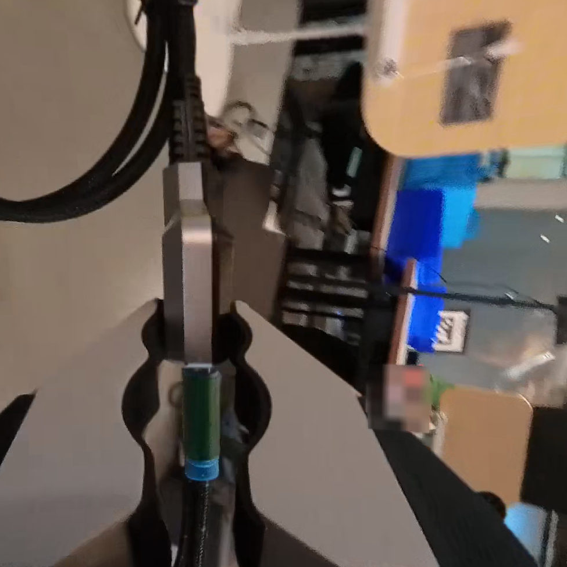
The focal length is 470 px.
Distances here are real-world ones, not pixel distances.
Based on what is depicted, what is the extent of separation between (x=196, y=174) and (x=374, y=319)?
158.4cm

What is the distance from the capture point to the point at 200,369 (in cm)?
12.2

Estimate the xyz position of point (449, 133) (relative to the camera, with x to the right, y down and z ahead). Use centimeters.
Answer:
(13.2, -12.1, 45.0)

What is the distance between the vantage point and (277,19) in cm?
63.3

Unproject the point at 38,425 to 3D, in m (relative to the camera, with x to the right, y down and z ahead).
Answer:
(-0.046, 0.027, 0.078)

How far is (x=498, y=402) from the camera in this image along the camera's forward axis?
1.506 metres

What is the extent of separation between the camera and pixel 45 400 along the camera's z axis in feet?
0.277

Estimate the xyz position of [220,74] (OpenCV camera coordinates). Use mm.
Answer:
(-69, -200, 487)

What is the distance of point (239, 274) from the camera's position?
547 millimetres

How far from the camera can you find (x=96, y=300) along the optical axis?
0.334 meters

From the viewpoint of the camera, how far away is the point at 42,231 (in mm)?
278

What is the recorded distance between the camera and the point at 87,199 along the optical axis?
0.151 meters

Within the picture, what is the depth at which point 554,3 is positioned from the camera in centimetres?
40.5
